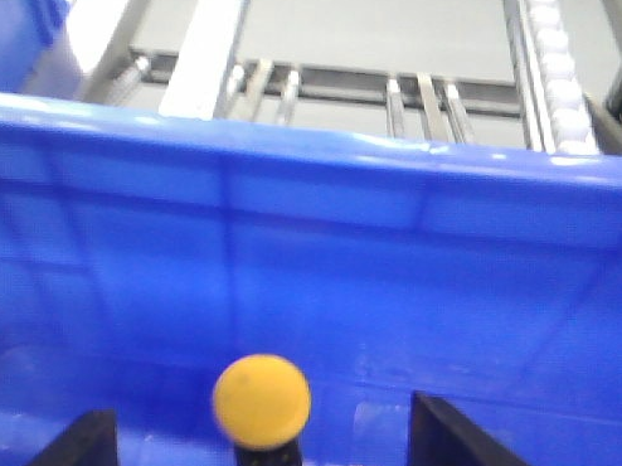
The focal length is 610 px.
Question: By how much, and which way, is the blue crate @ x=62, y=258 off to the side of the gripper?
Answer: 3.2in left

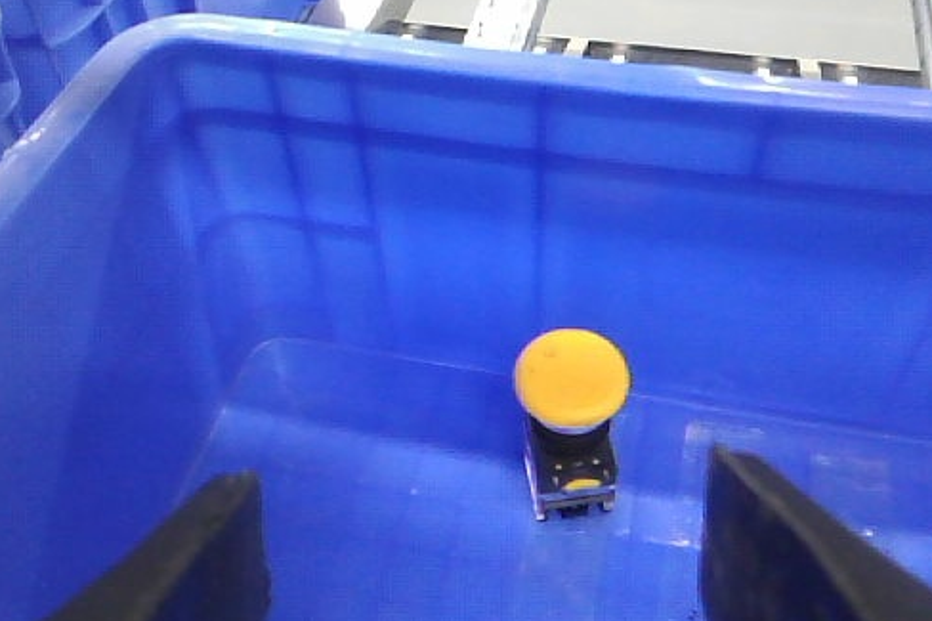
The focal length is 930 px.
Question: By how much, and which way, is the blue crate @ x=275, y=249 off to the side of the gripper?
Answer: 3.0in left

